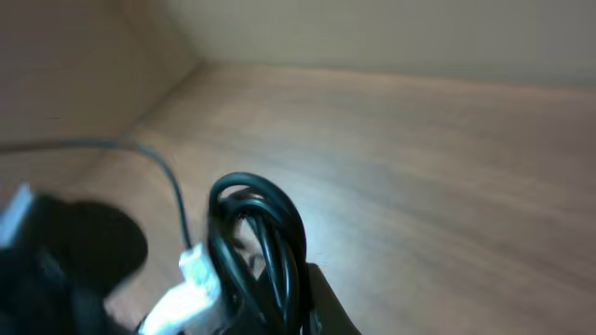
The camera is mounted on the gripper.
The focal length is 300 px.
**Question:** Could you figure out which of pixel x=387, y=119 and pixel x=44, y=69 is farther away?
1) pixel x=387, y=119
2) pixel x=44, y=69
**Answer:** 2) pixel x=44, y=69

**Question:** Along the viewing direction, how far away is pixel x=99, y=105?
1) 0.359 meters
2) 0.778 meters
**Answer:** 2) 0.778 meters

**Question:** need distance pixel x=149, y=62 to pixel x=387, y=119
1) 0.705 meters
2) 1.477 meters
3) 3.094 meters
4) 6.481 meters
**Answer:** 1) 0.705 meters

**Question:** So how far away from us is pixel x=539, y=110 in this picture?
1) 0.170 meters
2) 0.040 meters
3) 0.083 meters
4) 0.351 meters
**Answer:** 4) 0.351 meters

**Question:** Estimate how far from the lens pixel x=83, y=25 is.
1) 3.163 meters
2) 1.503 meters
3) 0.714 meters
**Answer:** 3) 0.714 meters

**Question:** Checking: how far is pixel x=149, y=62 from my camera right now?
1) 2.785 meters
2) 1.527 meters
3) 5.081 meters
4) 0.837 meters
**Answer:** 4) 0.837 meters

**Question:** distance camera pixel x=35, y=271
1) 0.140 meters
2) 0.200 meters
**Answer:** 1) 0.140 meters

